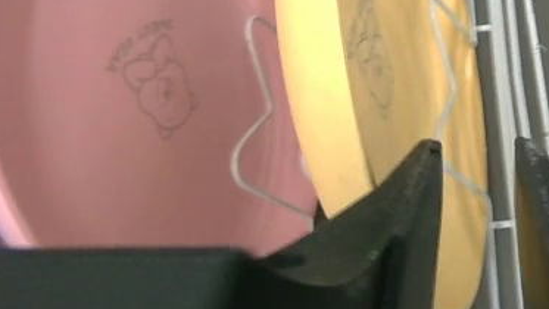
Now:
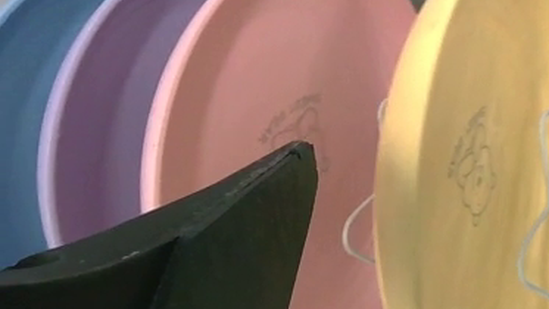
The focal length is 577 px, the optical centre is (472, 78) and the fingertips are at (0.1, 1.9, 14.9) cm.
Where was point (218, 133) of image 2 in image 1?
[52, 63]
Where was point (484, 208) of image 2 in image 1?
[389, 100]
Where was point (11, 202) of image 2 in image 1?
out of view
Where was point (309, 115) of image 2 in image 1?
[163, 43]
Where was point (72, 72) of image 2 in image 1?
out of view
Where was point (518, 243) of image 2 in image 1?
[430, 134]
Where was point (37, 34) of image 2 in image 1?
out of view
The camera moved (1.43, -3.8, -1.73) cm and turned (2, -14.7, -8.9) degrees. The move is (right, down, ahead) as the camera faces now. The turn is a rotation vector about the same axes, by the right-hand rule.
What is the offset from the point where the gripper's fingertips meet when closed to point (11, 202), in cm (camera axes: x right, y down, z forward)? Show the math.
Same point in image 1: out of view, so can't triangulate
Depth ≈ 23.3 cm
Right of the camera ≈ -18.9 cm
Down from the camera ≈ 5.1 cm
Offset = (right, down, depth) - fingertips = (-18.9, 5.1, 23.3) - (0.1, 1.9, 14.9) = (-19.0, 3.2, 8.4) cm
Would the fingertips close on that exact spot? no
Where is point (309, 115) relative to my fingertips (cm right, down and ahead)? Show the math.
Same point in image 1: (163, 43)
Lens distortion: small
Without the rotation = (163, 43) rotated by (-2, 14.7, 8.9) degrees = (340, 33)
Parallax in y = 33 - 115 = -82 px
Pixels from centre = 33 - 78 = -45 px
Depth = (focal length · move down - pixels from centre · move ahead) / parallax = (577 · (-3.8) - (-45) · (-1.73)) / (-82) = (-2192.6 - 77.85) / (-82) = -2270.45 / (-82) = 27.7 cm
Right of the camera = (x - centre x) · depth / focal length = (309 - 472) · 27.7 / 577 = -7.8 cm
Down from the camera = (y - centre y) · depth / focal length = (115 - 78) · 27.7 / 577 = 1.8 cm
Offset = (right, down, depth) - fingertips = (-7.8, 1.8, 27.7) - (0.1, 1.9, 14.9) = (-7.9, -0.1, 12.8) cm
Would the fingertips close on that exact spot? no
